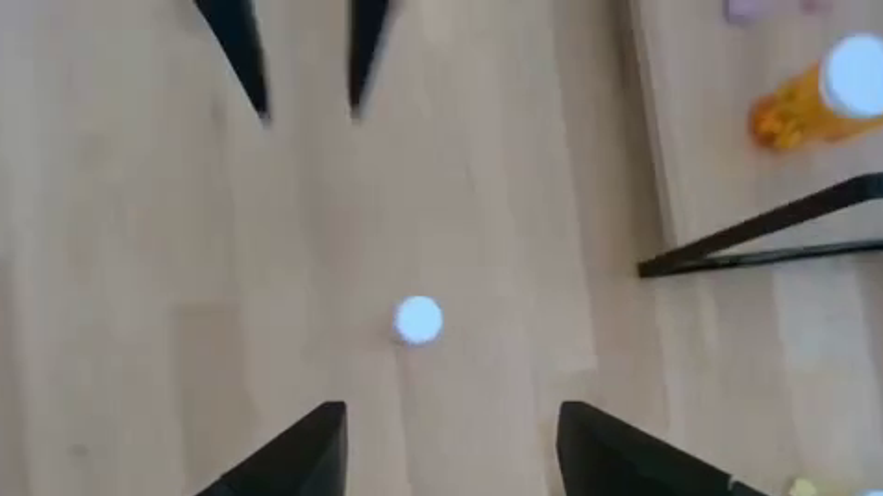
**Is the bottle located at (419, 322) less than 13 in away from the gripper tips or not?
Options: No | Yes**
Yes

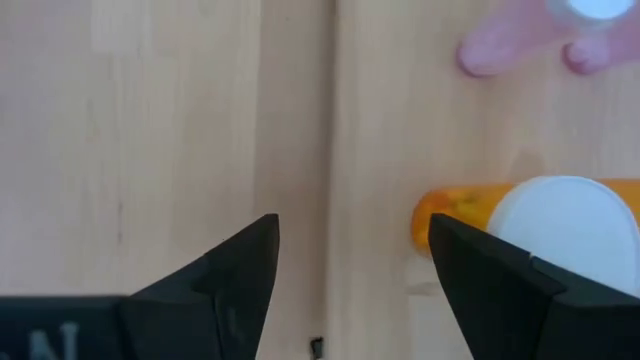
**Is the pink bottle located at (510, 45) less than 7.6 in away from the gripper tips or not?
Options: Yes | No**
Yes

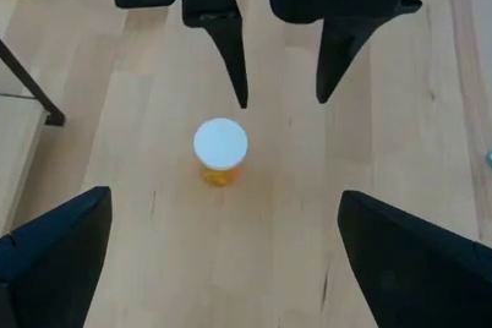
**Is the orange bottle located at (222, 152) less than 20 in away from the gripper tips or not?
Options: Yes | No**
Yes

